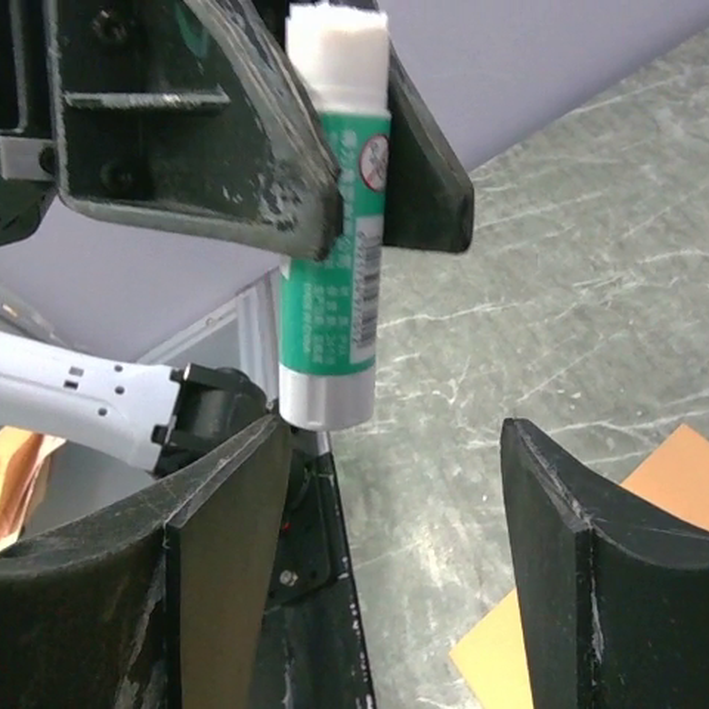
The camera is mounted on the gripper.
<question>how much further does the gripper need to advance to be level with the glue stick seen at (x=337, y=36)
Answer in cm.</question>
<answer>2.4</answer>
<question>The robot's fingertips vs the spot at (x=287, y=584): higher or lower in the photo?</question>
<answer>higher</answer>
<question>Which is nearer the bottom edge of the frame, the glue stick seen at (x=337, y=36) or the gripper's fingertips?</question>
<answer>the gripper's fingertips</answer>
